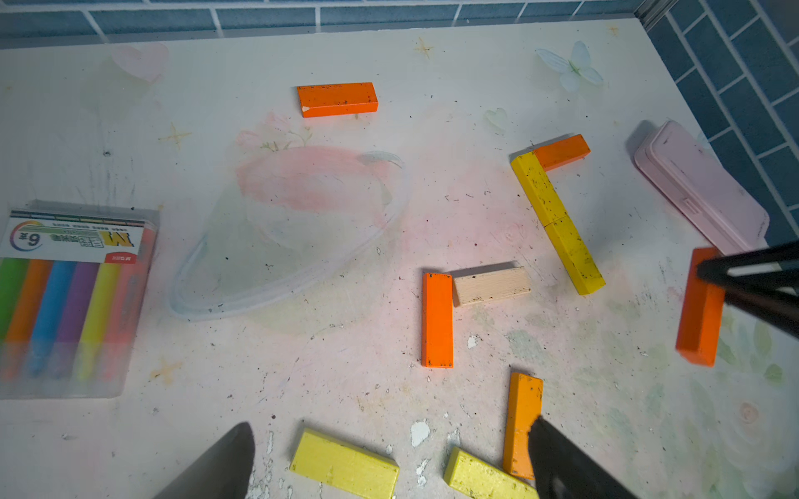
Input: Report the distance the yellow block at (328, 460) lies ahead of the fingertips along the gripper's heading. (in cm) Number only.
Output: 7.8
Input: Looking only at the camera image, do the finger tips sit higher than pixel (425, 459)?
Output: yes
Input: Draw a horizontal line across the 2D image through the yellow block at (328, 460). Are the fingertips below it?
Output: no
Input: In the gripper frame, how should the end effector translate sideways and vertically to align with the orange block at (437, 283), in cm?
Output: right 4.7 and down 6.1
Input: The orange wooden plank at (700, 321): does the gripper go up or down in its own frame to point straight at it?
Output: down
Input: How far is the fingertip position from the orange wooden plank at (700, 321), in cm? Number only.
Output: 26.6
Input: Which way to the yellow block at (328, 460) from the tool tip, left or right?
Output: left
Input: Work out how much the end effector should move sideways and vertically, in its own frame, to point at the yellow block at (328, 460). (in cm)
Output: left 5.3 and down 15.5
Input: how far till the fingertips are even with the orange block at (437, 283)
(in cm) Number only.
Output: 18.8
